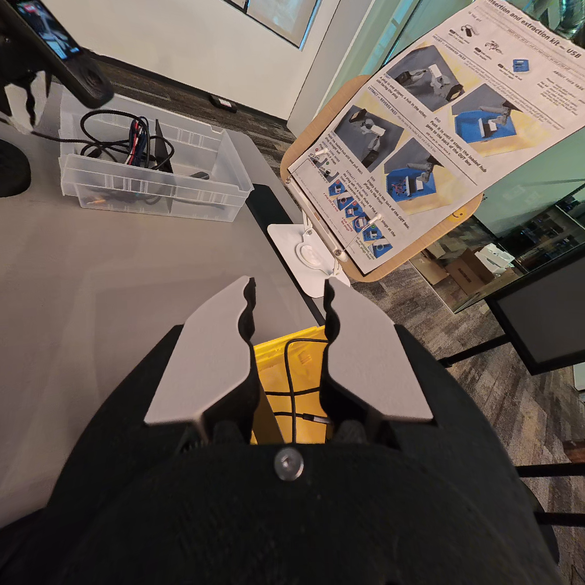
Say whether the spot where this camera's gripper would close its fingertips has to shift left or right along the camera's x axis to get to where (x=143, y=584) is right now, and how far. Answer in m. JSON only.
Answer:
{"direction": "left", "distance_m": 0.021}

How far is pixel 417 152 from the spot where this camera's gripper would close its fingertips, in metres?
0.38

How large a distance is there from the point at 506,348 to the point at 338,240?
3197mm

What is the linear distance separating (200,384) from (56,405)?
310mm

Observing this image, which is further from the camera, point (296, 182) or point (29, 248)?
point (296, 182)

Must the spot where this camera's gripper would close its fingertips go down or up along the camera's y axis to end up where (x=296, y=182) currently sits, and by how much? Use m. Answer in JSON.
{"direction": "up", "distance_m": 0.219}

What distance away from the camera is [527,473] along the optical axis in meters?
0.64

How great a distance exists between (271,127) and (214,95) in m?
0.72

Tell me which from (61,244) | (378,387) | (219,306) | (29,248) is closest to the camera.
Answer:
(378,387)

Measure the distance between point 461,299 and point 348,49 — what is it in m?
2.97

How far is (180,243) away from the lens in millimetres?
462

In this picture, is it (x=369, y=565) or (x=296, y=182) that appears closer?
(x=369, y=565)

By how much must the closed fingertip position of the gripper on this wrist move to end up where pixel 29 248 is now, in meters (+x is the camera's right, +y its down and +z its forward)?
(-0.357, -0.053, 0.189)

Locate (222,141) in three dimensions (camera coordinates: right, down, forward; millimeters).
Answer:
(-167, -358, 583)

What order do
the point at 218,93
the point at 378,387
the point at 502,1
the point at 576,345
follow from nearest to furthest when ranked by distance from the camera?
the point at 378,387 < the point at 502,1 < the point at 576,345 < the point at 218,93

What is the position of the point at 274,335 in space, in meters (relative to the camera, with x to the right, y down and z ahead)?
(-0.033, 0.078, 0.444)

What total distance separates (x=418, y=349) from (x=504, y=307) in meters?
0.89

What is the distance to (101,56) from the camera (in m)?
2.05

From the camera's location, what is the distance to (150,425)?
0.06 meters

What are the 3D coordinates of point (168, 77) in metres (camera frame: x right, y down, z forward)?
(-1.180, -2.056, 2.345)

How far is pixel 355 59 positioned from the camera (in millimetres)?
2837

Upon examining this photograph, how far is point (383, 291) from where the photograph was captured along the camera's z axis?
2.11 metres

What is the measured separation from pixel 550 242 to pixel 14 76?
22.861 feet

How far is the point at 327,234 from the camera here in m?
0.45

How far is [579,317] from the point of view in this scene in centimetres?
59.4

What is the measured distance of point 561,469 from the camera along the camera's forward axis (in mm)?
588
